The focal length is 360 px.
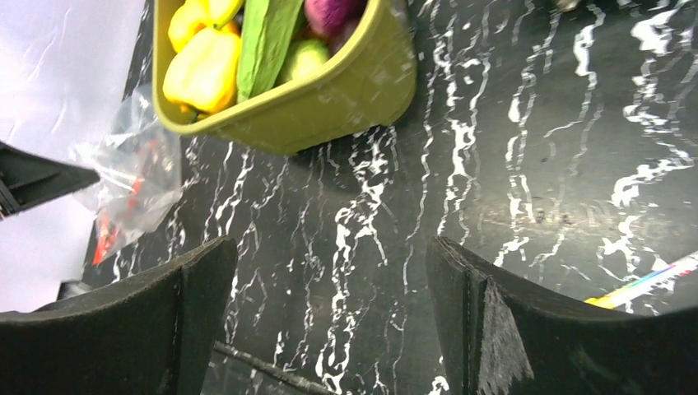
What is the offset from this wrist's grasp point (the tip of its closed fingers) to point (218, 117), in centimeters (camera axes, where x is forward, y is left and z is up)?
(18.2, 11.3, 9.5)

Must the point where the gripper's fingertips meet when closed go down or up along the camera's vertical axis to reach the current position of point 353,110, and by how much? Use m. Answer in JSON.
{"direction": "up", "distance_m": 0.110}

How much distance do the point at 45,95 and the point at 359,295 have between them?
690 millimetres

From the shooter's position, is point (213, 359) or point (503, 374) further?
point (213, 359)

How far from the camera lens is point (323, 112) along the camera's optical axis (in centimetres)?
35.5

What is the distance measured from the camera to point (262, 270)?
19.38 inches

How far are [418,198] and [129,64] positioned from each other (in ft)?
2.312

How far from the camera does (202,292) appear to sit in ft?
0.372

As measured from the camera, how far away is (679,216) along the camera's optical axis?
11.62 inches

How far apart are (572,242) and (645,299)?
0.069 meters

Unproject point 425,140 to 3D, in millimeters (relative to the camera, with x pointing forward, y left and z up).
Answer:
(412, -88, 70)

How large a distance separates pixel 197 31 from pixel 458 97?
0.297 m

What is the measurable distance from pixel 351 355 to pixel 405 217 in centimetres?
17.0

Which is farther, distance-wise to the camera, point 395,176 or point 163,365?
point 395,176

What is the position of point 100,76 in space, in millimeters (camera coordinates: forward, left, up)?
(725, 512, 255)

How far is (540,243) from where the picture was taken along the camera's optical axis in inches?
13.39

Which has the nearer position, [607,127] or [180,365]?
[180,365]

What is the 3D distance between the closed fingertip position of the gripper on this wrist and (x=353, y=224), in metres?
0.288

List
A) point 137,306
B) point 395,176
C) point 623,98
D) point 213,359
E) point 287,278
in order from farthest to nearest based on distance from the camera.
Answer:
point 213,359
point 287,278
point 395,176
point 623,98
point 137,306

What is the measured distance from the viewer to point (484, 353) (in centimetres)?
9.0

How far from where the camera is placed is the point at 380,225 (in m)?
0.421

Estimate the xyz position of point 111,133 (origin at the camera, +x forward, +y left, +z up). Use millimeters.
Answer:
(678, 456, 130)

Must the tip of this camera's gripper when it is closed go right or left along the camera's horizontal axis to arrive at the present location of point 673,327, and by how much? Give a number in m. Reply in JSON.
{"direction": "right", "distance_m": 0.047}

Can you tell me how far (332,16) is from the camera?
32.9cm

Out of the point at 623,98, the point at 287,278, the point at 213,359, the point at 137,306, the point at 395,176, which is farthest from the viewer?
the point at 213,359

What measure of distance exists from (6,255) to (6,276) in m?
0.039

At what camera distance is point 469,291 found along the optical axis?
99 mm
